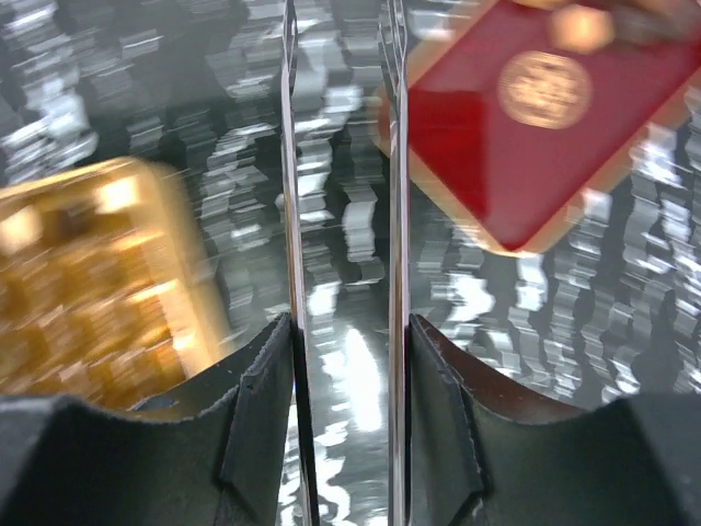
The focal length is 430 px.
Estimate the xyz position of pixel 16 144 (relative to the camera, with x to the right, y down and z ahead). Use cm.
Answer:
(-26.6, -9.7, 33.3)

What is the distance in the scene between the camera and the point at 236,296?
358 millimetres

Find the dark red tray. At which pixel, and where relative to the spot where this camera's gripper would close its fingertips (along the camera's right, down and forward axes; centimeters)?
(526, 144), offset (14.0, -11.9, 19.4)

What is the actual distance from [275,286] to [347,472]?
183mm

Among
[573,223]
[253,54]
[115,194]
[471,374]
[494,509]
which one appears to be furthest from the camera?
[573,223]

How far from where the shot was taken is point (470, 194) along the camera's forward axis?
349mm

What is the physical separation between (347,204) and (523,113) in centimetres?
15.7

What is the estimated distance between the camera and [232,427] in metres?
0.074

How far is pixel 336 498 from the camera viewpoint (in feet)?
1.284

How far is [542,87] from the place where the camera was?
33.7 cm

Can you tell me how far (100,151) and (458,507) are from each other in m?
0.366

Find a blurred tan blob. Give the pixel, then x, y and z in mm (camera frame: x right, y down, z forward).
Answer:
(581, 24), at (176, -189, 330)

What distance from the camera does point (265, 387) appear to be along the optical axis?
0.099m

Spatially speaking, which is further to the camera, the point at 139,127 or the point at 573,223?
the point at 573,223

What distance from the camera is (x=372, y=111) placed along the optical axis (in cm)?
33.8

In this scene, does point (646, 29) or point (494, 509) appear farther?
point (646, 29)

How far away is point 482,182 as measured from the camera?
1.139 feet

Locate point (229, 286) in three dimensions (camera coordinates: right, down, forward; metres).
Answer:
(-0.104, 0.016, 0.357)

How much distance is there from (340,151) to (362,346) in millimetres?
163
